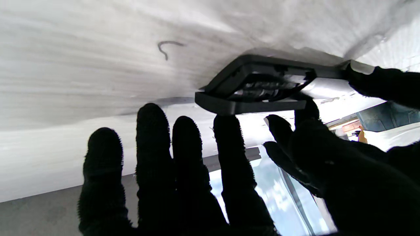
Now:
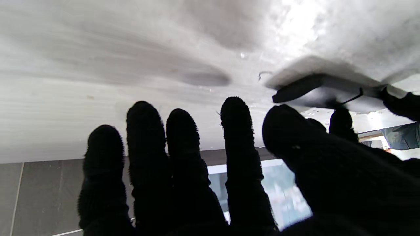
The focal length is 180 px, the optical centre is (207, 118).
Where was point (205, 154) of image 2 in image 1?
hidden
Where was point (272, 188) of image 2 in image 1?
hidden
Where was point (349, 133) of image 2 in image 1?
[316, 125]
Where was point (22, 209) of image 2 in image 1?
out of view
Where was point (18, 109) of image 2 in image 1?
out of view
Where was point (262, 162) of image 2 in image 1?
hidden
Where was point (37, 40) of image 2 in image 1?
out of view
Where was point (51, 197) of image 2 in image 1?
out of view
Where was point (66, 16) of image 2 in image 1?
out of view
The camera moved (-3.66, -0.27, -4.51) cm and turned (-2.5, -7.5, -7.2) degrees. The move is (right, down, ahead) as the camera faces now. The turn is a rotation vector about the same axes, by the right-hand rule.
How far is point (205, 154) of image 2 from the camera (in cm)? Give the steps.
Match in image 1: hidden, so can't triangulate
Estimated depth ≈ 54.8 cm
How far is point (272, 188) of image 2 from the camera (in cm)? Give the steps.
Match in image 1: hidden, so can't triangulate
Estimated depth ≈ 69.4 cm
